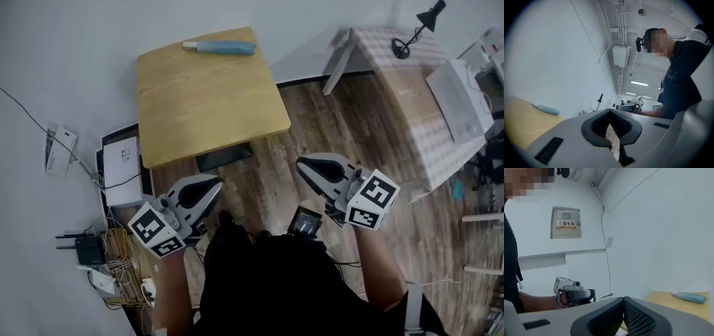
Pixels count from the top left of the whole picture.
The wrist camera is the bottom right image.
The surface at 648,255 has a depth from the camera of 0.883 m.
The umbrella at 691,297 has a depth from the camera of 0.383 m.
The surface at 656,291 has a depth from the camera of 0.795 m.
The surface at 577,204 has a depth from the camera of 1.395 m.
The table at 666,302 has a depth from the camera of 0.521 m.
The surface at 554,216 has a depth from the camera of 1.182 m.
